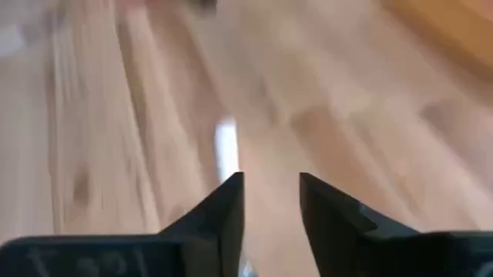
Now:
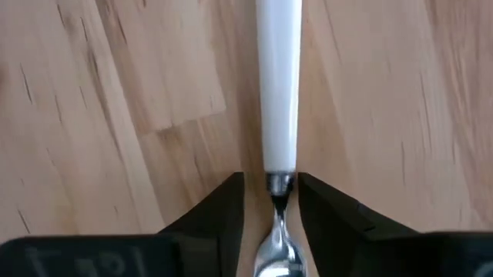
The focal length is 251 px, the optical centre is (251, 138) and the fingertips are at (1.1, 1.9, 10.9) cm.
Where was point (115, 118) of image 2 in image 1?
[147, 215]
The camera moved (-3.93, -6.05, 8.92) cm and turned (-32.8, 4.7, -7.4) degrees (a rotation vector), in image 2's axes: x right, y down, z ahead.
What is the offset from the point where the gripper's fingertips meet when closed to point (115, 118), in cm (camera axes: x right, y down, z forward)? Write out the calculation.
Same point in image 1: (147, 215)
Lens distortion: small
With the camera's turn undone = (147, 215) rotated by (32.8, -4.7, 7.4) degrees = (121, 51)
Shift in y = 51 − 118 = -67 px
Pixels from centre = 51 − 138 = -87 px
Depth = (focal length × move down − pixels from centre × move ahead) ÷ shift = (251 × (-6.05) − (-87) × 8.92) ÷ (-67) = (-1518.55 − (-776.04)) ÷ (-67) = -742.51 ÷ (-67) = 11.1 cm
Right of the camera = (x − centre x) × depth ÷ focal length = (115 − 251) × 11.1 ÷ 251 = -6.0 cm
Down from the camera = (y − centre y) × depth ÷ focal length = (118 − 138) × 11.1 ÷ 251 = -0.9 cm
Offset = (right, down, depth) − fingertips = (-6.0, -0.9, 11.1) − (1.1, 1.9, 10.9) = (-7.1, -2.8, 0.2) cm
Between the fingers? no
